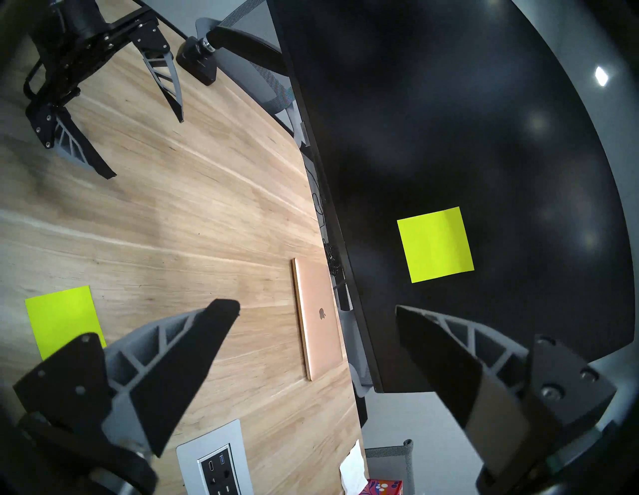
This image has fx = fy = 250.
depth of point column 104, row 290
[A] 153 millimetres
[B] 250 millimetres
[B]
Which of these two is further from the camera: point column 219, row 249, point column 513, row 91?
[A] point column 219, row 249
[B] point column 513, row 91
[A]
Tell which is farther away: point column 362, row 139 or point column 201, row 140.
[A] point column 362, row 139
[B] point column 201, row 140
[B]
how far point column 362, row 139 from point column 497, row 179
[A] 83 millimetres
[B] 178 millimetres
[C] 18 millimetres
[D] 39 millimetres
[B]
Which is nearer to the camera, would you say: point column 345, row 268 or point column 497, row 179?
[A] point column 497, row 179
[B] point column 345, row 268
[A]
